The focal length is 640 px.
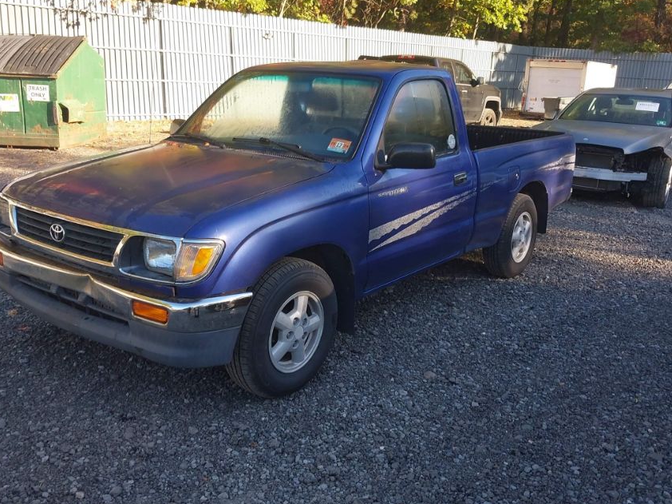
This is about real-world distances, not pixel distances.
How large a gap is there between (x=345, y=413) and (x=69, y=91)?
9.32 metres

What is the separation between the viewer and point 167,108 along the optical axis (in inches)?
616

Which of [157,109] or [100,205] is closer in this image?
[100,205]

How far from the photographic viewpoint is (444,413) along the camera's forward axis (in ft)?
11.6

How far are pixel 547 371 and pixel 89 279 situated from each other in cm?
277

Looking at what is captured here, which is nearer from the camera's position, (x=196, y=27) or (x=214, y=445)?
(x=214, y=445)

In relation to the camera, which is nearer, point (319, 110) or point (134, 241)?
point (134, 241)

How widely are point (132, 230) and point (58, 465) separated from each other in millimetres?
1104

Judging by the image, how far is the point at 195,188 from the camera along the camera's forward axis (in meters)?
3.30

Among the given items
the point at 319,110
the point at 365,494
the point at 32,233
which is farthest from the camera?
the point at 319,110

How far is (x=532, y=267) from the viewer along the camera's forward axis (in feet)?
20.4

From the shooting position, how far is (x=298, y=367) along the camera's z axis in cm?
355

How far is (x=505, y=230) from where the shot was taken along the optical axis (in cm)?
543

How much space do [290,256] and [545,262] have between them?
3745 mm

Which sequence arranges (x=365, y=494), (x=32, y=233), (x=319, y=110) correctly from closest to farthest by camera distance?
(x=365, y=494) < (x=32, y=233) < (x=319, y=110)

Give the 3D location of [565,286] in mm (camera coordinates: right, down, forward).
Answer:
(2006, 298, 5694)

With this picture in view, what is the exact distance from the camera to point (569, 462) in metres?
3.15

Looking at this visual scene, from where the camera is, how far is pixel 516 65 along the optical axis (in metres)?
27.2

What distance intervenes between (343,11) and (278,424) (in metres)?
24.3

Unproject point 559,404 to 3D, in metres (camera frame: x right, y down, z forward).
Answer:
(1.26, 0.86, 3.68)

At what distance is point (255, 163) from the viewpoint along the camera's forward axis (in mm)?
3717

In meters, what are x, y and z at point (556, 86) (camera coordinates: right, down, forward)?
(6.85, -5.14, 20.05)

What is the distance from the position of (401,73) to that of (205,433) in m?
2.57
